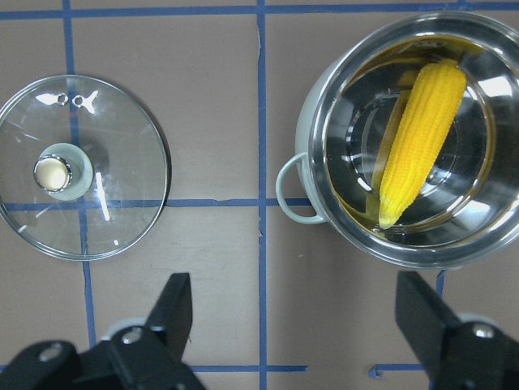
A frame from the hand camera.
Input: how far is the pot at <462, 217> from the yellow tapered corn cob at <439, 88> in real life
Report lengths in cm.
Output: about 13.9cm
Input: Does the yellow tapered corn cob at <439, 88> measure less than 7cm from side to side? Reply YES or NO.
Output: YES
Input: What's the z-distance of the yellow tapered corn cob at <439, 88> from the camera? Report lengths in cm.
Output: about 37.5cm
